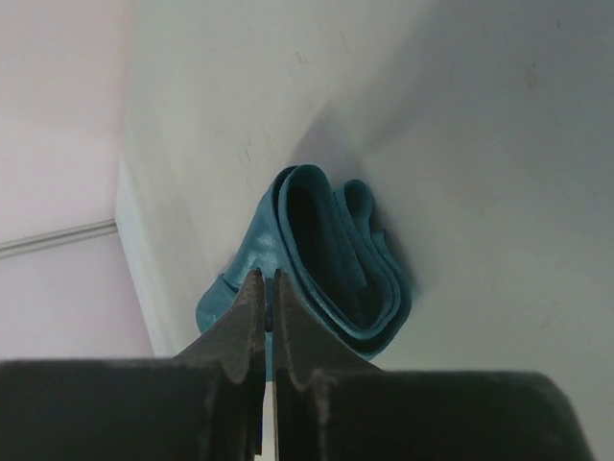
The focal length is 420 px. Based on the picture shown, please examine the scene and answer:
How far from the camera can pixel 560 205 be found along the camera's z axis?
0.122 metres

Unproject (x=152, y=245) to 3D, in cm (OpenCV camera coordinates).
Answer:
(-25.2, 2.4, 65.4)

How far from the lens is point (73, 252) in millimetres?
1005

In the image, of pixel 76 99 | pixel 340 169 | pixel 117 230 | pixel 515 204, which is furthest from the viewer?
pixel 117 230

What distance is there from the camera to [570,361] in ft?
0.427

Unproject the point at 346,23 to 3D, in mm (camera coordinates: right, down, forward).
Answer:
(16, -87, 175)

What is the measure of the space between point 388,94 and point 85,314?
1.032m

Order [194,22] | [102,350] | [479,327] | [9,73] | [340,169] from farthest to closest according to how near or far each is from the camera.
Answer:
[102,350]
[9,73]
[194,22]
[340,169]
[479,327]

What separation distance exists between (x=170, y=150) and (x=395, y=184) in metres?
0.332

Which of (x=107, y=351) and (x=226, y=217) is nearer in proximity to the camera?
(x=226, y=217)

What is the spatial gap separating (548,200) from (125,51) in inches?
20.37

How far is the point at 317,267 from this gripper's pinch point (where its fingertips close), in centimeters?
4.2

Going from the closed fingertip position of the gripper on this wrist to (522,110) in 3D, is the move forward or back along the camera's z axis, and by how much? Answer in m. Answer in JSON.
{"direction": "back", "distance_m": 0.024}

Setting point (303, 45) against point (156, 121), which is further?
point (156, 121)

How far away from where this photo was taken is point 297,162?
0.757ft

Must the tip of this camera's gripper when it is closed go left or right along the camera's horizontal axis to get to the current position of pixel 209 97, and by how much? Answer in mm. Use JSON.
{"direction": "left", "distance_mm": 62}

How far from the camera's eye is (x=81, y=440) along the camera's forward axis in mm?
28

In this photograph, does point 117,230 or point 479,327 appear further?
point 117,230

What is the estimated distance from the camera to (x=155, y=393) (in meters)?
0.031

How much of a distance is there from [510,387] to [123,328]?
1.111 metres

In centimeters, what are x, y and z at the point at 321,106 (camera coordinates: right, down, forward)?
(0.7, -6.0, 20.2)

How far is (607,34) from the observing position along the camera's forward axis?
10.4cm

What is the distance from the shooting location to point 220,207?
35.0 cm

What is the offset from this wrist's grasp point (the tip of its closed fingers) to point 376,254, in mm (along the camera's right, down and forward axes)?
(42, -7, 27)

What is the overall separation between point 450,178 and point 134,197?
25.46 inches

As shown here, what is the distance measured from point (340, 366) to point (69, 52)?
21.92 inches

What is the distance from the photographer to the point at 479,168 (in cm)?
14.0
